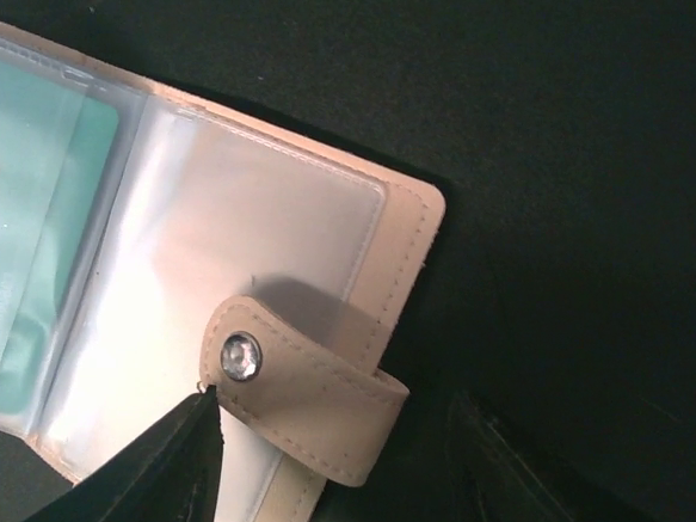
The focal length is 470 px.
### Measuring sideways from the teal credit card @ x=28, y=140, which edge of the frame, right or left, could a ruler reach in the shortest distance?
Left

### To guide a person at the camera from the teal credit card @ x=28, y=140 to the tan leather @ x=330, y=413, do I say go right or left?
Right

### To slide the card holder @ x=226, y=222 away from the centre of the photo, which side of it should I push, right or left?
Right

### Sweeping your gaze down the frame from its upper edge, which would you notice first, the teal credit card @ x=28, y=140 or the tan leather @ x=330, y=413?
The teal credit card

